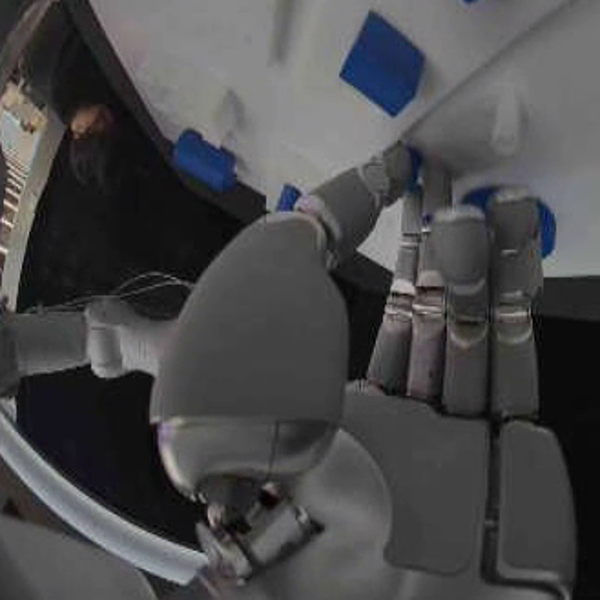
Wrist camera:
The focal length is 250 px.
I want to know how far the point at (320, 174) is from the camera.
The depth is 174 mm.

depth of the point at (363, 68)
Roughly 53 mm.

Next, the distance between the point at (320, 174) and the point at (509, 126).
My estimate is 138 mm.

